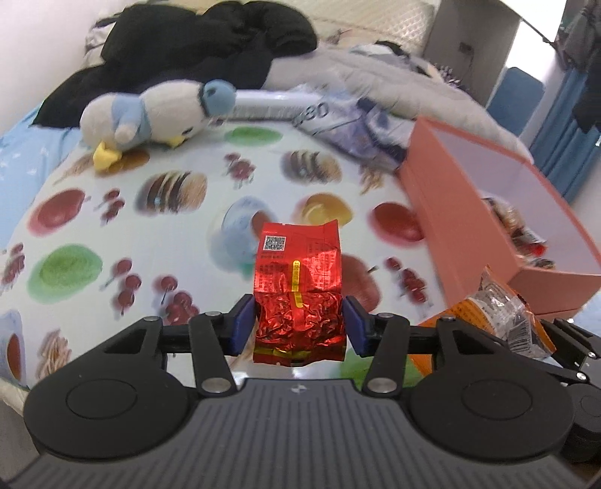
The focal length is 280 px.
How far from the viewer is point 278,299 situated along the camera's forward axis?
0.489ft

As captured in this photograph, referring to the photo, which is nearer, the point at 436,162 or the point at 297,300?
the point at 297,300

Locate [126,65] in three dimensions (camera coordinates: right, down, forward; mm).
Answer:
(-393, -388, 458)

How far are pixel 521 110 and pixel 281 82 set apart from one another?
1.596m

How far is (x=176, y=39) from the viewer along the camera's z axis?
1.555 feet

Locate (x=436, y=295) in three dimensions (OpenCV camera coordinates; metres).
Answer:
(0.166, 0.071, 0.308)

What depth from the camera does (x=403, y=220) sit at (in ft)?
1.313

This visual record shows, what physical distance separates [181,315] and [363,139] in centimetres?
38.9

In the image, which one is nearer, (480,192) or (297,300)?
(297,300)

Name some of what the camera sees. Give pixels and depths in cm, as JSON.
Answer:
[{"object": "plush penguin", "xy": [150, 113], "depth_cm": 35.2}, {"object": "red foil packet", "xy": [297, 286], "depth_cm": 15.5}, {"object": "fruit-print cloth", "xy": [124, 233], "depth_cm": 28.8}]

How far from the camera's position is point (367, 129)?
0.448m

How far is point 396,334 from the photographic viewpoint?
0.087 m

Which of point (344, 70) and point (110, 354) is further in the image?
point (344, 70)

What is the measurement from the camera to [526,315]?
132 millimetres

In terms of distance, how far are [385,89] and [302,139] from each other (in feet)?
1.239

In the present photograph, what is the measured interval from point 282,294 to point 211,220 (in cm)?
21.2

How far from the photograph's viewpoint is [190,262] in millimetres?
282

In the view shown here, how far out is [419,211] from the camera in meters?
0.401
